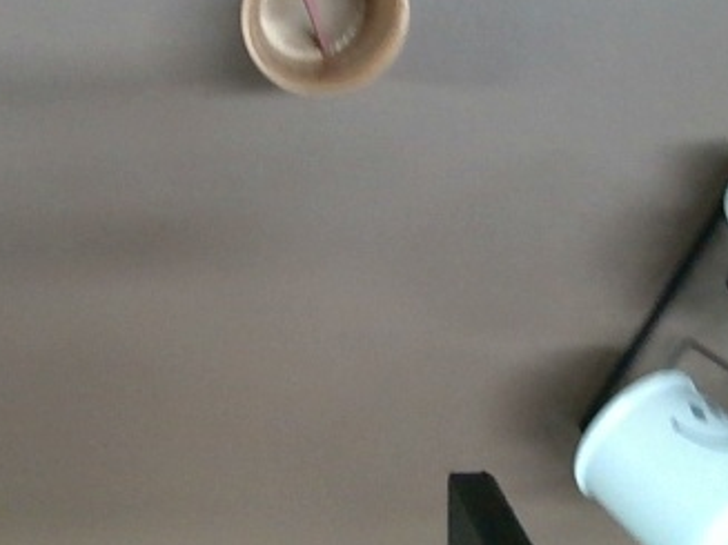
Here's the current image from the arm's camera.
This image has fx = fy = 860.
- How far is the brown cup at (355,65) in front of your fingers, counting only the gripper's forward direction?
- 32.6 cm
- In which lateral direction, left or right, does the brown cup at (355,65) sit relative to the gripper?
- right
